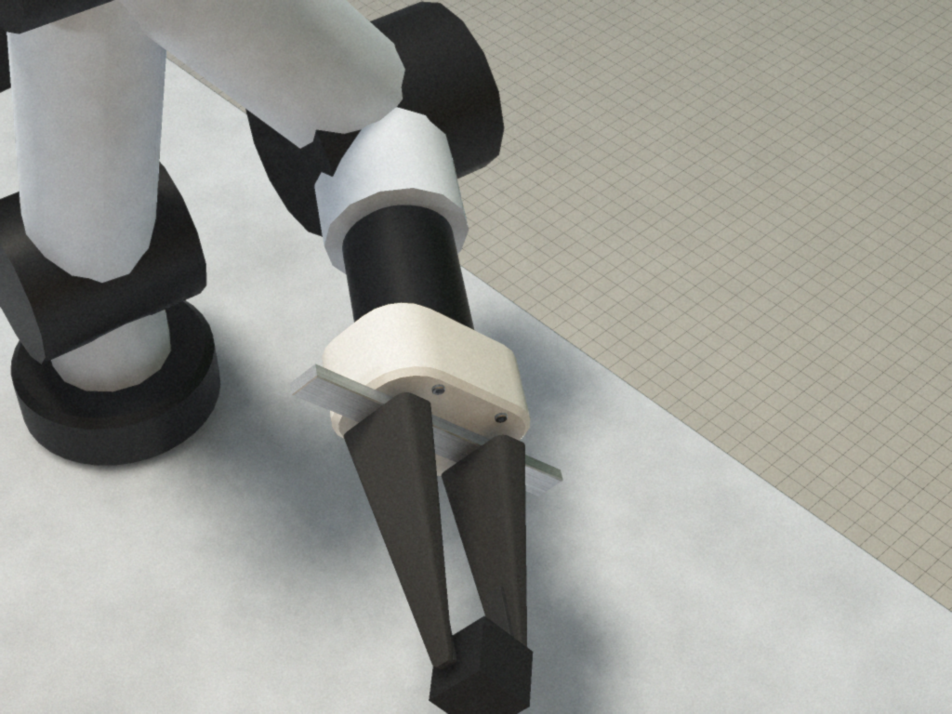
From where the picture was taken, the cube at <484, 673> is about 21.2 inches away.
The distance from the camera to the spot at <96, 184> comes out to 26.5 inches.
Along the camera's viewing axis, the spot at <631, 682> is 28.7 inches out.
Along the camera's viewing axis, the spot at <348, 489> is 31.8 inches out.
